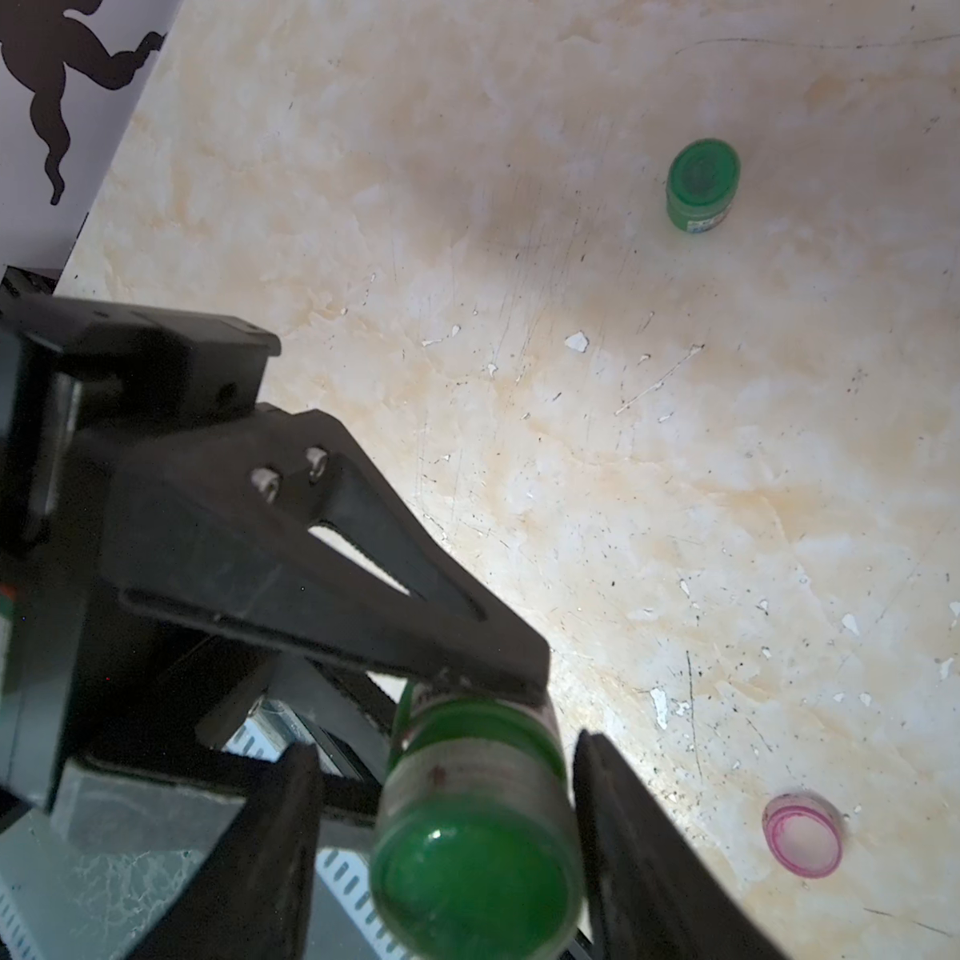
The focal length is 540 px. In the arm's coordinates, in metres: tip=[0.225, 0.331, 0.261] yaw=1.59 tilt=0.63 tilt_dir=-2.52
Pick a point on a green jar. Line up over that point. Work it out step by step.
Green jar: pixel (475, 798)
Spot straight below the gripper: (446, 769)
Gap right in the image ≈ 0.011 m
Gap up in the image ≈ 0.006 m (measured in the arm's xy plane; from this camera angle, the point appears below the landing spot)
Image right, in the arm's axes = (cos(yaw), sin(yaw)) = (cos(1.59), sin(1.59)) = (-0.019, 1.000)
Image up, in the arm's axes = (-sin(yaw), cos(yaw)) = (-1.000, -0.019)
Move = gap right × image right + gap up × image up = 0.011 × (-0.019, 1.000) + 0.006 × (-1.000, -0.019) = (-0.006, 0.011) m
Goal = tip + move = (0.225, 0.331) + (-0.006, 0.011) = (0.219, 0.342) m
Length of the move = √((-0.006)² + 0.011²) = 0.013 m
Lined up before moving (within 0.02 m)? 0.013 < 0.02, so yes
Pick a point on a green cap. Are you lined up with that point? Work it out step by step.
Green cap: pixel (702, 172)
Spot straight below the gripper: (446, 769)
Gap right in the image ≈ 0.053 m
Gap up in the image ≈ 0.195 m
Image right, in the arm's axes = (cos(yaw), sin(yaw)) = (cos(1.59), sin(1.59)) = (-0.019, 1.000)
Image up, in the arm's axes = (-sin(yaw), cos(yaw)) = (-1.000, -0.019)
Move = gap right × image right + gap up × image up = 0.053 × (-0.019, 1.000) + 0.195 × (-1.000, -0.019) = (-0.196, 0.049) m
Goal = tip + move = (0.225, 0.331) + (-0.196, 0.049) = (0.029, 0.380) m
Length of the move = √((-0.196)² + 0.049²) = 0.202 m
Lined up (within 0.02 m)? 0.202 ≥ 0.02, so no
